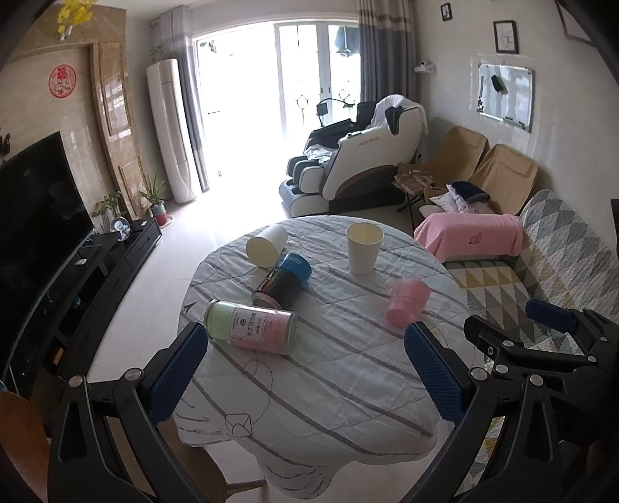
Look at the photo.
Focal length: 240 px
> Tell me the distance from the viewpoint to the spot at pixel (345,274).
47.1 cm
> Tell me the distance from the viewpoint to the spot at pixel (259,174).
303.7 cm
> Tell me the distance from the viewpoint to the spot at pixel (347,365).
31.8 cm
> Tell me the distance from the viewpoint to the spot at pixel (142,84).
161.6 cm
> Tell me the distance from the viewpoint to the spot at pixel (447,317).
36.1 cm
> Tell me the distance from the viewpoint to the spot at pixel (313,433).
24.2 cm
